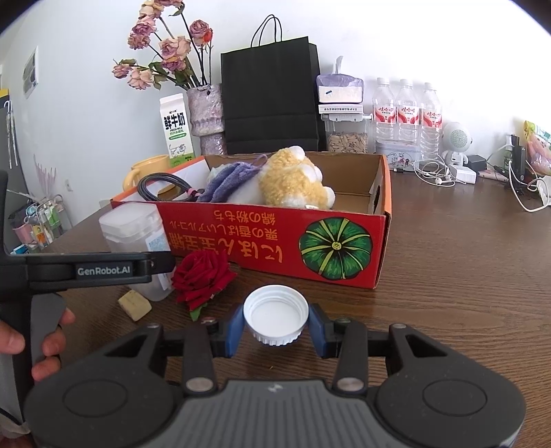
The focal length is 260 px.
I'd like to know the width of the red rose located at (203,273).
It measures about 5.2 centimetres.

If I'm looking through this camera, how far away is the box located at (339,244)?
It's 19.6 centimetres away.

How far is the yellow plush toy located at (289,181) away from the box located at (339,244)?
Around 6.6 centimetres, point to point.

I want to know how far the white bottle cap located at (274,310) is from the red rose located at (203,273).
Around 8.4 centimetres, point to point.

